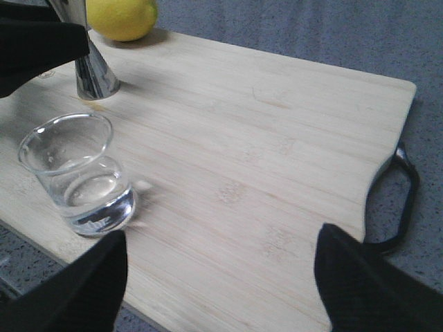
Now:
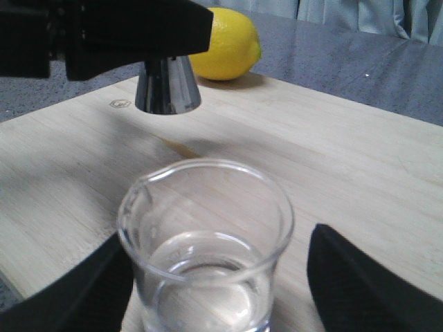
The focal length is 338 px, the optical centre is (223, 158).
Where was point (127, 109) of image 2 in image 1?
[51, 78]
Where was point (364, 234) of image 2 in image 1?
[210, 144]
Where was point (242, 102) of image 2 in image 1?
[145, 58]
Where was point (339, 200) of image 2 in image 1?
[201, 125]
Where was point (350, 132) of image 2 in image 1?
[225, 73]
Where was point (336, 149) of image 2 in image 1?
[209, 88]
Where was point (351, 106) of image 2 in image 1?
[232, 50]
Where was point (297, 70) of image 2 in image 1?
[205, 18]
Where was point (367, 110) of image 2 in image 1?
[243, 52]
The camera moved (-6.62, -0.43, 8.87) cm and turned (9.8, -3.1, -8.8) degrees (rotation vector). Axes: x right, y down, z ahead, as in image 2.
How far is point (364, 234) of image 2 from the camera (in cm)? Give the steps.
Same point in image 1: (210, 144)
Lens distortion: small
Without the rotation = (210, 144) rotated by (-9.8, 3.1, 8.8) degrees = (226, 201)
Shift in x = 226 - 364 = -138 px
Pixels from centre = 226 - 223 = 3 px
Depth = (focal length * move right - pixels from centre * move ahead) / shift = (338 * (-6.62) - 3 * 8.87) / (-138) = (-2237.56 - 26.61) / (-138) = -2264.17 / (-138) = 16.4 cm
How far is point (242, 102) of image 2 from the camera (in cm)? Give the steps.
Same point in image 1: (145, 58)
Lens distortion: small
Without the rotation = (145, 58) rotated by (-9.8, 3.1, 8.8) degrees = (178, 110)
Shift in x = 178 - 242 = -64 px
Pixels from centre = 178 - 223 = -45 px
Depth = (focal length * move right - pixels from centre * move ahead) / shift = (338 * (-6.62) - (-45) * 8.87) / (-64) = (-2237.56 - (-399.15)) / (-64) = -1838.41 / (-64) = 28.7 cm
